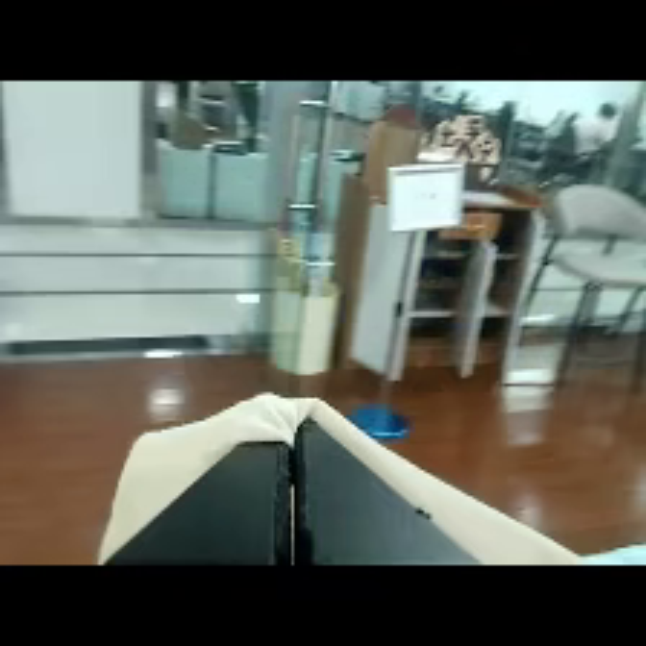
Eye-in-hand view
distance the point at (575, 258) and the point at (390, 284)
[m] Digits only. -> 0.86
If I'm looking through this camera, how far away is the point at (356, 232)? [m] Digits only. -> 2.42
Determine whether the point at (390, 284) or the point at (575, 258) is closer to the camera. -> point at (390, 284)
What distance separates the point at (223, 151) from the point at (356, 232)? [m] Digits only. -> 0.56
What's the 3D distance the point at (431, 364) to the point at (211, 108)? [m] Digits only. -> 1.27
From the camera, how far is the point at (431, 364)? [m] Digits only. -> 2.74
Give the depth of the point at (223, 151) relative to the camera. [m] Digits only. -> 2.47
